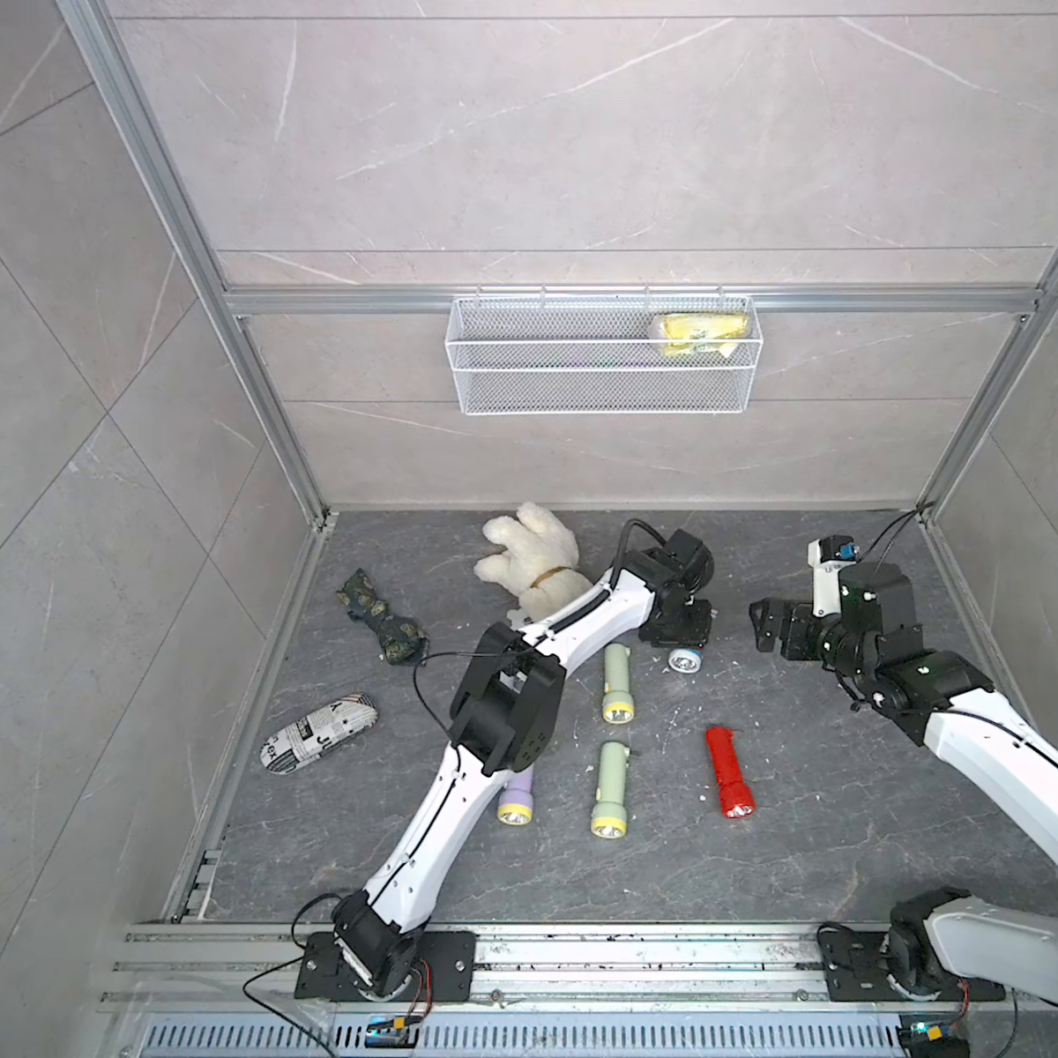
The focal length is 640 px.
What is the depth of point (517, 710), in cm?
62.1
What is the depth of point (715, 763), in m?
0.90
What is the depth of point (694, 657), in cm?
96.7
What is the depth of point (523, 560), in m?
1.03
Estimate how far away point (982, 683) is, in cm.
56.4
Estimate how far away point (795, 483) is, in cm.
123.6
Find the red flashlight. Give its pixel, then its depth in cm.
(736, 795), 85.0 cm
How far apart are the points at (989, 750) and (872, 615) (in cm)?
15.4
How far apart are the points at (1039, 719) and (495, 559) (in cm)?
90.2
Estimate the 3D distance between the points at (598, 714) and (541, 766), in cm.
11.1
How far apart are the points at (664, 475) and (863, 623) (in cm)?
63.8
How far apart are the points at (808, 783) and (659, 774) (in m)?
0.21
